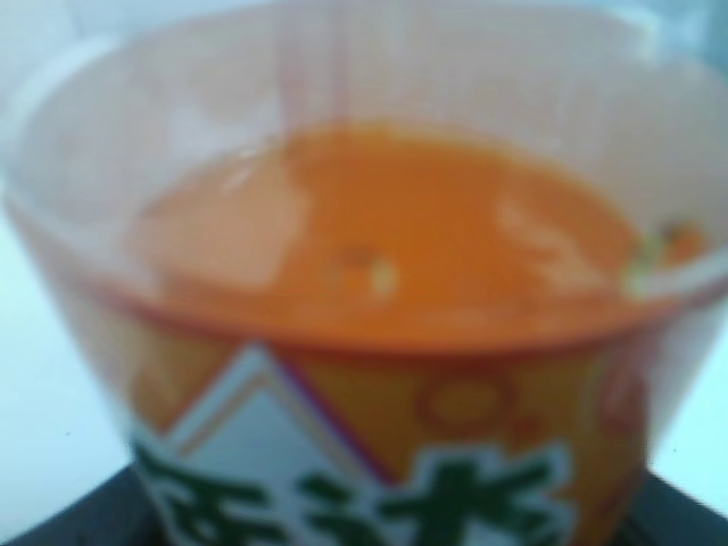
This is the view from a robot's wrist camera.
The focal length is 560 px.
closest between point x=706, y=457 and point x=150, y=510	Point x=150, y=510.
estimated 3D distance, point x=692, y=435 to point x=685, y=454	0.9 centimeters.
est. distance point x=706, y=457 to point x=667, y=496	12.5 centimeters.
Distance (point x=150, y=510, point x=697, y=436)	17.7 centimeters.
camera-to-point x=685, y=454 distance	17.9 centimeters.
